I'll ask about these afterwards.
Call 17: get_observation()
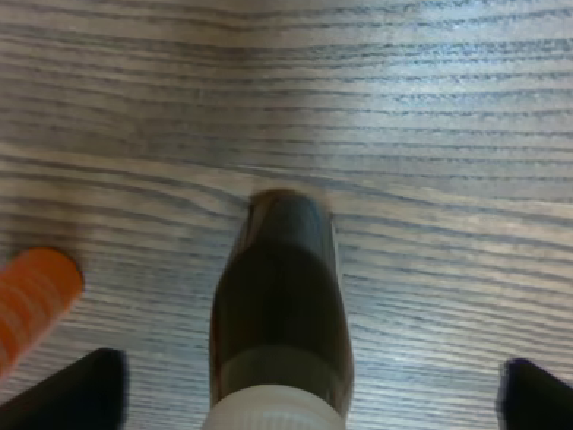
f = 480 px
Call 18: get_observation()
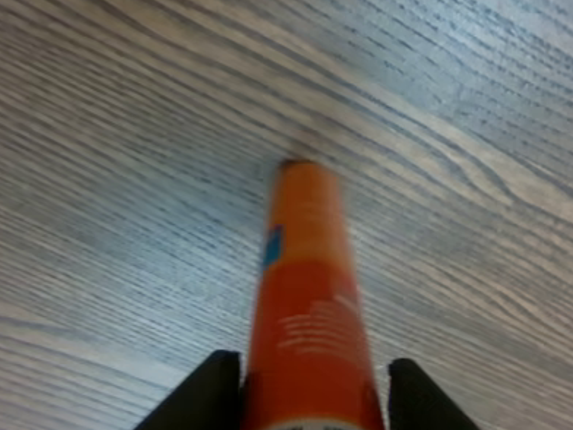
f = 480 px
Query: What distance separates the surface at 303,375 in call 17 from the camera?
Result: About 8.7 cm
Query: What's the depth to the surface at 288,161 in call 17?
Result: About 16.5 cm
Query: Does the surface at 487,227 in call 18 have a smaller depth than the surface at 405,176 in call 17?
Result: No
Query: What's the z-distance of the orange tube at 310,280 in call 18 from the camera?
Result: About 11.4 cm
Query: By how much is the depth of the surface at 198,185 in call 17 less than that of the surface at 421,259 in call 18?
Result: 3.1 cm
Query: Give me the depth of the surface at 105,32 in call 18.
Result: About 16.7 cm
